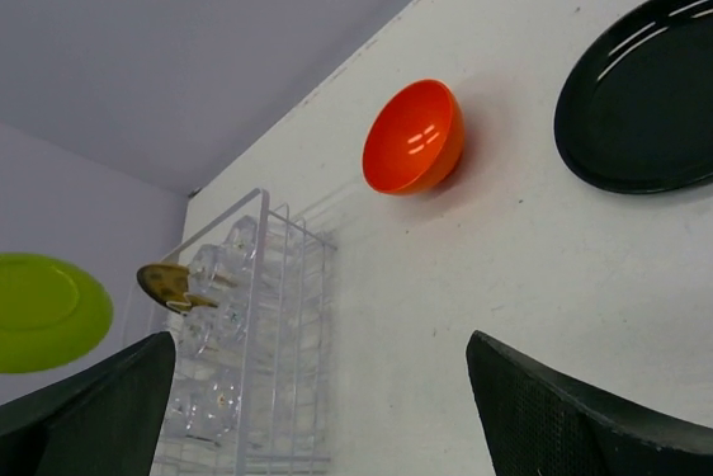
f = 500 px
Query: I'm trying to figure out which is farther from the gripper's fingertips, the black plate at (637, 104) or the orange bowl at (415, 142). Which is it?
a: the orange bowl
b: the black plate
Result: a
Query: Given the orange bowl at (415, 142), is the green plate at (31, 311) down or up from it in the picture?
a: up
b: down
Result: b
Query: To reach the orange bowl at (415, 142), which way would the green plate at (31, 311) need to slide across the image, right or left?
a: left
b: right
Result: b
